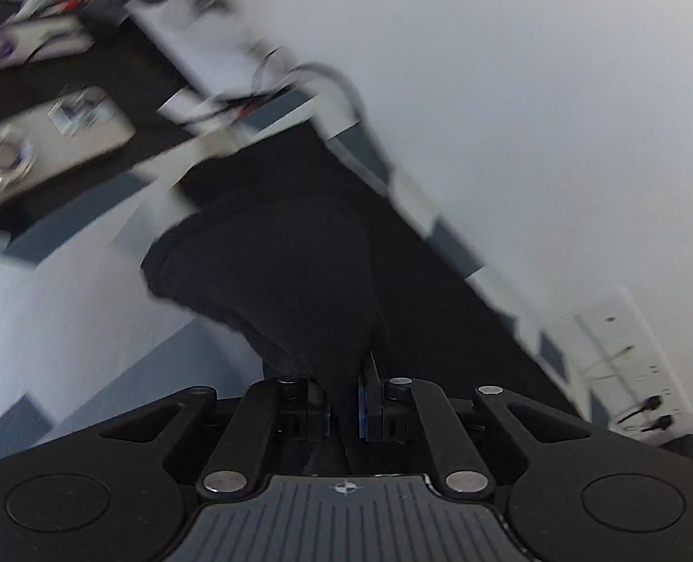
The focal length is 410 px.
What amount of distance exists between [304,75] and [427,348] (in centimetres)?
40.6

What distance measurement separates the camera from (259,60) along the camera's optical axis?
52.4 cm

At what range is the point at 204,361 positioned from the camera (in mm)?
272

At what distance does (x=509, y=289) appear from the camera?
63.4 cm

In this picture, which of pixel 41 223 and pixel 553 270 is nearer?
pixel 41 223

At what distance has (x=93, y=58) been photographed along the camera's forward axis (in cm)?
33.8

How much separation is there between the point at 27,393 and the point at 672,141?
0.73 m

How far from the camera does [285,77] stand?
1.712ft

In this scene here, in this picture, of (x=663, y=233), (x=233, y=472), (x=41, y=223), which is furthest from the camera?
(x=663, y=233)

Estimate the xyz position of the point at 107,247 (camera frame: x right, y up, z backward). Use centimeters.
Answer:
(-17.1, 2.3, -26.4)

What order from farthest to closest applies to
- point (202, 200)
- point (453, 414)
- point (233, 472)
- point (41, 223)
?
1. point (202, 200)
2. point (41, 223)
3. point (453, 414)
4. point (233, 472)

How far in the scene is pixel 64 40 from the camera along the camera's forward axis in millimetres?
311

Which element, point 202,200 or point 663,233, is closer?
point 202,200

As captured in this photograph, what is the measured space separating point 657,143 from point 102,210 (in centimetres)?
65.0

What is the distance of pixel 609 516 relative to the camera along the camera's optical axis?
0.154 feet

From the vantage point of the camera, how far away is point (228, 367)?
0.28 m

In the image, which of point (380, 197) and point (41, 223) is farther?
point (380, 197)

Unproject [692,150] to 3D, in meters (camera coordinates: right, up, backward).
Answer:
(0.490, 0.178, -0.411)

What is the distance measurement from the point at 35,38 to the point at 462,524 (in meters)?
0.50

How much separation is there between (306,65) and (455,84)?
0.22 metres

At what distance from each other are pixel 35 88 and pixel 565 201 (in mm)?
659

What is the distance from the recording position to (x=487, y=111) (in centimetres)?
50.7

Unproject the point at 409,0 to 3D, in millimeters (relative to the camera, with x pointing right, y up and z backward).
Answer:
(84, 369, -455)
